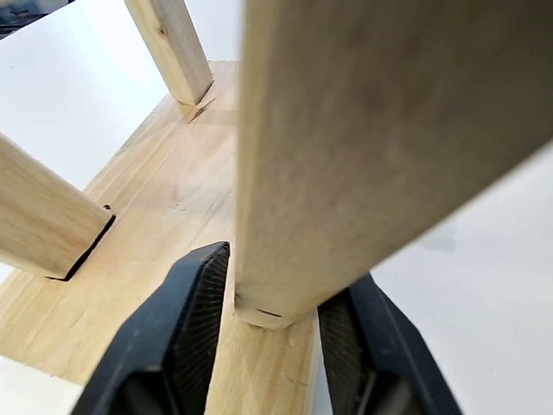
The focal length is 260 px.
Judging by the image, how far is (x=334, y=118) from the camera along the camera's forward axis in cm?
3.1

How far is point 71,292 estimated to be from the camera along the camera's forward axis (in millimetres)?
130

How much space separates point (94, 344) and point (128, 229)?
2.47 inches

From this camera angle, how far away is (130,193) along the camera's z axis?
0.567ft

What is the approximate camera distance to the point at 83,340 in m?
0.115

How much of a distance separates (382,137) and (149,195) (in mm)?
168

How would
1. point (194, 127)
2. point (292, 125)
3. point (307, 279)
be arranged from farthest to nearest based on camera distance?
1. point (194, 127)
2. point (307, 279)
3. point (292, 125)

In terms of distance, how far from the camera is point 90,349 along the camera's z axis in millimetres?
111

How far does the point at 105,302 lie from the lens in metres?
0.123

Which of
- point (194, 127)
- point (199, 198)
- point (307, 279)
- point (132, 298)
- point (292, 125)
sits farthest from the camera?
point (194, 127)

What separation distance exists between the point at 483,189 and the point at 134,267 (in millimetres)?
143

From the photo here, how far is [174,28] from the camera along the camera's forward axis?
21.5 cm

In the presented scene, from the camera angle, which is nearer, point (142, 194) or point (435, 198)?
point (435, 198)

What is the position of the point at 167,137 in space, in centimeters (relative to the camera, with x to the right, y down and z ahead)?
(-8.9, -7.2, 21.5)

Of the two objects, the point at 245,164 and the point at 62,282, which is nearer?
the point at 245,164

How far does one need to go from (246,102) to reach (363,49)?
14mm

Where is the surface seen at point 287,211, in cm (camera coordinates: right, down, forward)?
(0.2, -0.2, 4.3)

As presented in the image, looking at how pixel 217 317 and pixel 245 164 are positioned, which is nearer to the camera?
pixel 245 164

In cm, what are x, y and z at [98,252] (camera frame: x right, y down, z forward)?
(-9.7, 1.4, 14.4)

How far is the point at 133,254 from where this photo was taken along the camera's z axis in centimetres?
13.9

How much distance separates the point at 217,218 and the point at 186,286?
90 millimetres

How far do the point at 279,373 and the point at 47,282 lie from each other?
0.128 meters

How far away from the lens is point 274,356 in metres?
0.100
